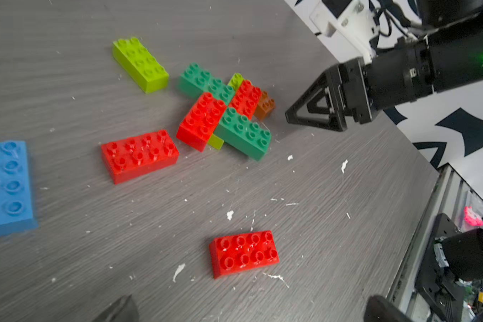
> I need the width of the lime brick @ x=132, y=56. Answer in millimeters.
Roughly 35 millimeters.
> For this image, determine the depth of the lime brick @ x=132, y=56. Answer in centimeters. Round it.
Estimated at 28 centimeters.
